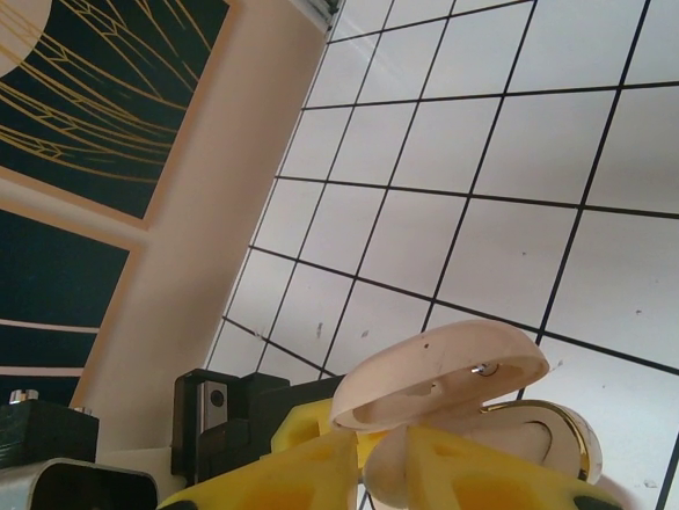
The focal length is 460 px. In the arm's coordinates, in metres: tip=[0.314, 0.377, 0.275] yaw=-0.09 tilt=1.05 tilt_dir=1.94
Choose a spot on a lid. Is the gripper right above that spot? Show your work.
Lid: pixel (465, 364)
Going straight down, the gripper lands at: (638, 473)
Gap right in the picture: about 0.020 m (as if seen from straight overhead; perspective puts the point's pixel left of the landing spot)
Gap up in the picture: about 0.016 m
Picture right, in the arm's axes = (cos(yaw), sin(yaw)) = (cos(-0.09), sin(-0.09)) = (0.996, -0.090)
Picture up, in the arm's axes = (-sin(yaw), cos(yaw)) = (0.090, 0.996)
Move = gap right * picture right + gap up * picture up = 0.020 * (0.996, -0.090) + 0.016 * (0.090, 0.996) = (0.021, 0.014) m
New position = tip + move = (0.314, 0.377) + (0.021, 0.014) = (0.335, 0.391) m
Length of the move = sqrt(0.021^2 + 0.014^2) = 0.025 m
Lined up (within 0.02 m)? 0.025 >= 0.02, so no
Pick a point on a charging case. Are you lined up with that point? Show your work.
Charging case: pixel (433, 379)
Going straight down, the gripper lands at: (638, 473)
Gap right in the picture: about 0.011 m (as if seen from straight overhead; perspective puts the point's pixel left of the landing spot)
Gap up in the picture: about 0.014 m
Picture right, in the arm's axes = (cos(yaw), sin(yaw)) = (cos(-0.09), sin(-0.09)) = (0.996, -0.090)
Picture up, in the arm's axes = (-sin(yaw), cos(yaw)) = (0.090, 0.996)
Move = gap right * picture right + gap up * picture up = 0.011 * (0.996, -0.090) + 0.014 * (0.090, 0.996) = (0.012, 0.013) m
New position = tip + move = (0.314, 0.377) + (0.012, 0.013) = (0.326, 0.390) m
Length of the move = sqrt(0.012^2 + 0.013^2) = 0.018 m
Lined up (within 0.02 m)? 0.018 < 0.02, so yes
